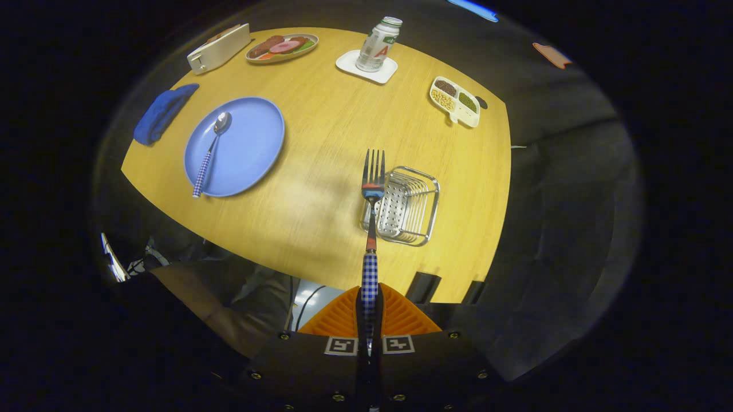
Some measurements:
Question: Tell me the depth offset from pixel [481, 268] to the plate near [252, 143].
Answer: -12.6cm

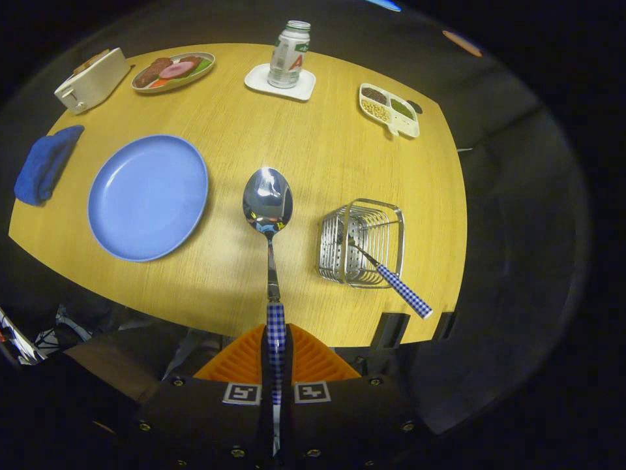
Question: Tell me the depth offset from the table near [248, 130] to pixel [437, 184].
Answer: 10.1cm

